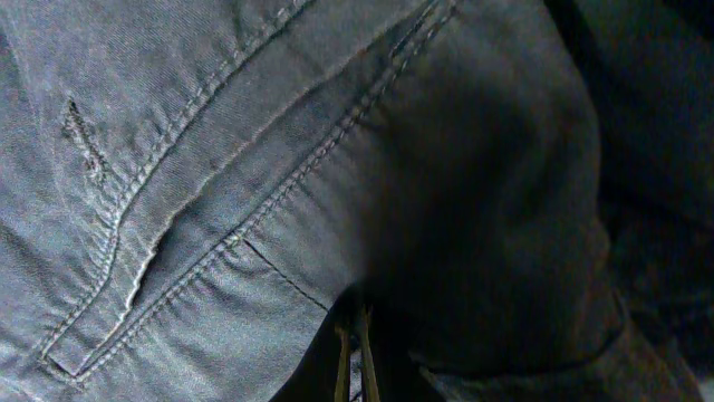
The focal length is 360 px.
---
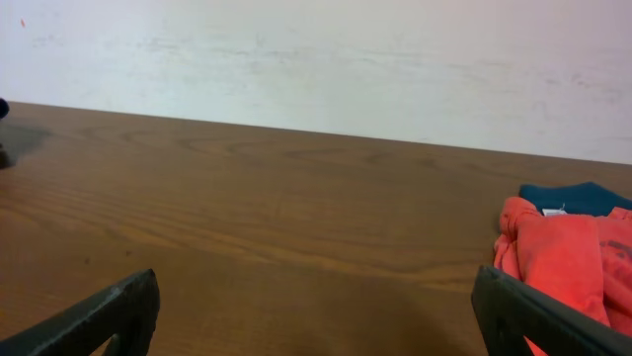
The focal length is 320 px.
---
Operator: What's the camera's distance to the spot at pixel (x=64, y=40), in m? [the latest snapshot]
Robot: ~0.613 m
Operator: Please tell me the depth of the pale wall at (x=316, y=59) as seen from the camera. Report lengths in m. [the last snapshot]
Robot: ~0.543 m
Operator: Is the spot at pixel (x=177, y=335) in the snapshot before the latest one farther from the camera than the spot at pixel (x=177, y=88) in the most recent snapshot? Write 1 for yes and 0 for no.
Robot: 0
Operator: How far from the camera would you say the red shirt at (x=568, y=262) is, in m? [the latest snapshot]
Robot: ~0.277 m
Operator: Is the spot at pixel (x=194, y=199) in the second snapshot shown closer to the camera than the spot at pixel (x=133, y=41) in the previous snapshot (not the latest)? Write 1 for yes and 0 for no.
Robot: 0
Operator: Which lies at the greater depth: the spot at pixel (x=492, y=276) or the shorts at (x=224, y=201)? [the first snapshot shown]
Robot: the shorts at (x=224, y=201)
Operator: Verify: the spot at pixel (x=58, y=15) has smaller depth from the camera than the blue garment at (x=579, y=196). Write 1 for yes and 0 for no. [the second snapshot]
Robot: 0
